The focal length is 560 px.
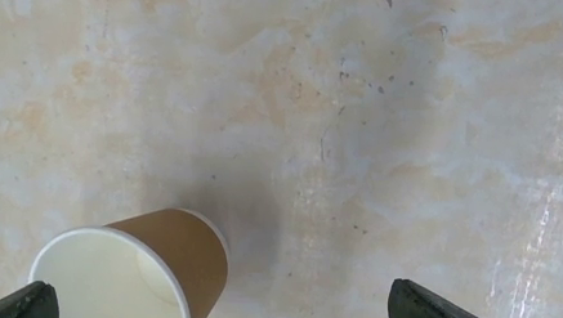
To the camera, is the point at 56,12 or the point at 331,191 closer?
the point at 331,191

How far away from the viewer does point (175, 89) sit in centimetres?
32.2

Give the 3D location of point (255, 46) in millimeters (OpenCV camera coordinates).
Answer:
(-15, -59, 306)

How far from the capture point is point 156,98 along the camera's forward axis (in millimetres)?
326

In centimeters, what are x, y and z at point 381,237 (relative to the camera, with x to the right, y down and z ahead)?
(5.4, 4.3, 30.4)

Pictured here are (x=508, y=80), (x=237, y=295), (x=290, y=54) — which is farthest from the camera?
(x=237, y=295)

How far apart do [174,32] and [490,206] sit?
0.192 meters

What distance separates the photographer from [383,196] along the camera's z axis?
30.1cm

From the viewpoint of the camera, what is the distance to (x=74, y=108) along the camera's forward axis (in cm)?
34.1

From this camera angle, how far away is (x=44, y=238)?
36.4 cm

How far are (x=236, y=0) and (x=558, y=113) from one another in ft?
0.556

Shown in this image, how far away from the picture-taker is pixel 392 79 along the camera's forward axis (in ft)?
0.955

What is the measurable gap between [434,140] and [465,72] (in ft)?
0.116

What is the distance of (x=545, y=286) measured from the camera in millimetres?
287

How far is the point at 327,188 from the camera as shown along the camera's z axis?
1.011 ft

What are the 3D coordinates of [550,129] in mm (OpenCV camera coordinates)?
(127, -13, 276)

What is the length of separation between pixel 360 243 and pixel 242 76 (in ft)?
0.368

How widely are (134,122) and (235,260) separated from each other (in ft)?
0.336

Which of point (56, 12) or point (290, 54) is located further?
point (56, 12)

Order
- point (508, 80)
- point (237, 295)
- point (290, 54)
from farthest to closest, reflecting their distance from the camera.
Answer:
point (237, 295)
point (290, 54)
point (508, 80)

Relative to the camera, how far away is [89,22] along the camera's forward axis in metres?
0.330

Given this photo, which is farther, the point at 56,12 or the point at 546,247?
the point at 56,12

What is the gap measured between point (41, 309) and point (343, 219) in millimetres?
203
